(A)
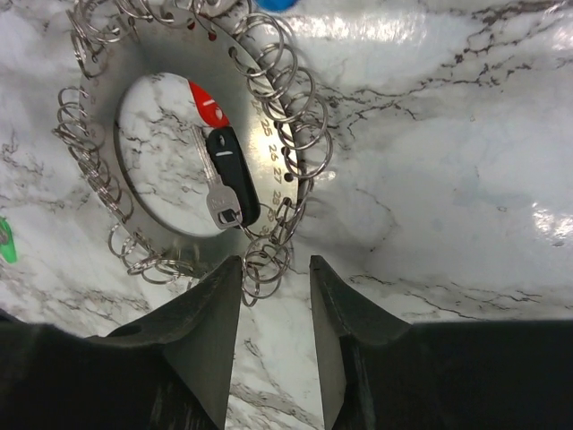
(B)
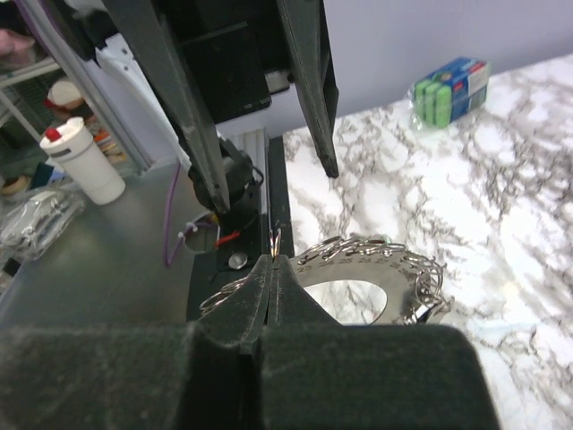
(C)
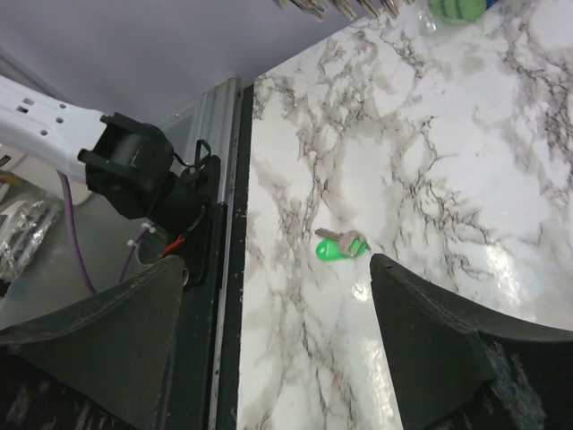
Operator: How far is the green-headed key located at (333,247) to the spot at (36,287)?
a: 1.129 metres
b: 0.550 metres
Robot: b
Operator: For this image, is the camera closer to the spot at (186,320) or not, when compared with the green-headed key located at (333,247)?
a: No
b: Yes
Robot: a
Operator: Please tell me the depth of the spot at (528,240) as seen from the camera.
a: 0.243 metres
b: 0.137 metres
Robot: a
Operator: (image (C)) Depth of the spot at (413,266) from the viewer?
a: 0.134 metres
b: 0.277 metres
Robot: b
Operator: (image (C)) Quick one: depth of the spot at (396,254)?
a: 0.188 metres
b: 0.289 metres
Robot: b
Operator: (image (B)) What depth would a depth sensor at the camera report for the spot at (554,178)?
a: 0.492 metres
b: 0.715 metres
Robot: a
